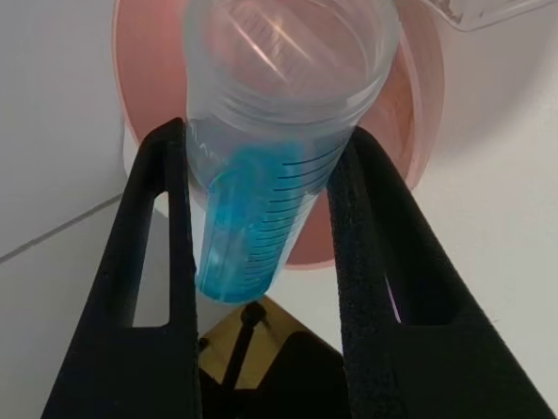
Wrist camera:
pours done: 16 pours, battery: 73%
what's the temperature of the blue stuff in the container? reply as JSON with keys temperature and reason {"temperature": null, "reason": "can't tell temperature from a photo"}
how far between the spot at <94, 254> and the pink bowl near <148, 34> 25.5 cm
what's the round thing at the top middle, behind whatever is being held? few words a pink bowl
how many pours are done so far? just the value 16 pours
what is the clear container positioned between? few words between the two black gripper fingers
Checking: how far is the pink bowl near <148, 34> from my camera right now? 27.1 cm
